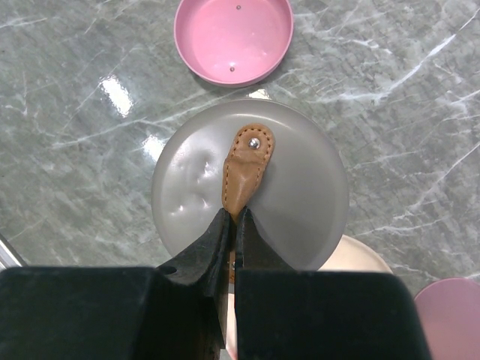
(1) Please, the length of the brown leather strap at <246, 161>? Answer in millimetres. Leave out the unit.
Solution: 44
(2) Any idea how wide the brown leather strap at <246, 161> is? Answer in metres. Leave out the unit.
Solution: 0.019
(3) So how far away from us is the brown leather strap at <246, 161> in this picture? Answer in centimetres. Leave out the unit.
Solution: 13.6
